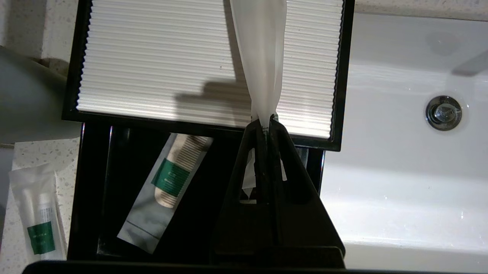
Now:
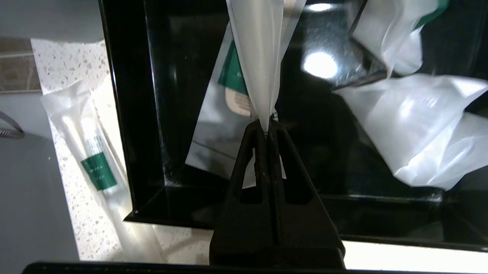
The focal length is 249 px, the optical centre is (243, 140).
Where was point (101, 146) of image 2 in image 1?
[51, 217]
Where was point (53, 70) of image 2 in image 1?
[27, 152]
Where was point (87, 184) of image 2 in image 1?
[26, 248]
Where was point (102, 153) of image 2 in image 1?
[49, 223]
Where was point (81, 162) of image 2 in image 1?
[28, 228]
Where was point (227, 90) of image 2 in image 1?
[156, 188]
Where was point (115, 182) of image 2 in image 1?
[53, 248]
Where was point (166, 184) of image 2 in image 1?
[98, 252]
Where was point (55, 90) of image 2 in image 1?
[24, 167]
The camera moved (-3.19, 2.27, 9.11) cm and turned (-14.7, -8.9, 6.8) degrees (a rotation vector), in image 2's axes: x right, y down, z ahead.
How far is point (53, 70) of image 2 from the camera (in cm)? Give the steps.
Match in image 1: (27, 152)
Lens distortion: small
Without the rotation = (27, 152) rotated by (14.7, 8.9, -6.8) degrees = (85, 111)
Disparity in y = 111 − 70 = 41 px
Pixels from centre = 111 − 140 = -29 px
Depth = (focal length × move down − pixels from centre × move ahead) / disparity = (249 × 2.27 − (-29) × 9.11) / 41 = (565.23 − (-264.19)) / 41 = 829.42 / 41 = 20.2 cm
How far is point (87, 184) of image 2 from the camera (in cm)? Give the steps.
Match in image 1: (26, 248)
Lens distortion: small
Without the rotation = (26, 248) rotated by (14.7, 8.9, -6.8) degrees = (107, 189)
Disparity in x = 107 − 87 = 20 px
Pixels from centre = 107 − 243 = -136 px
Depth = (focal length × move right − pixels from centre × move ahead) / disparity = (249 × (-3.19) − (-136) × 9.11) / 20 = (-794.31 − (-1238.96)) / 20 = 444.65 / 20 = 22.2 cm
